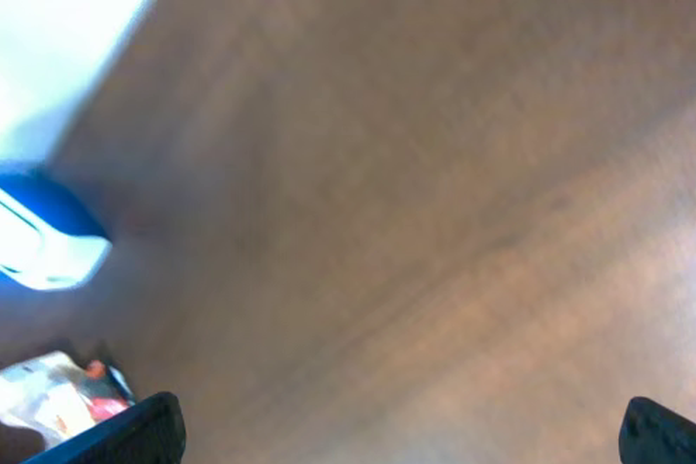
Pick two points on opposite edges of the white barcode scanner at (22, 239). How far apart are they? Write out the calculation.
True size ≈ 11.0 cm
Edges: (4, 271), (54, 184)
Size in the image = sqrt((54 - 4)^2 + (271 - 184)^2) = 100 px
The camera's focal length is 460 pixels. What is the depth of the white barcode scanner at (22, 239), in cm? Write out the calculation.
Distance = focal length * true size / size in the image = 460 * 11.0 / 100 = 50.6 cm
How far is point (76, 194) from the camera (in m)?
0.537
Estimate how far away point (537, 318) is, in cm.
39.4
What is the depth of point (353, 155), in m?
0.422
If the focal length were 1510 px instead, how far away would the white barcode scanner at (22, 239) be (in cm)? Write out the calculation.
Distance = focal length * true size / size in the image = 1510 * 11.0 / 100 = 166.1 cm
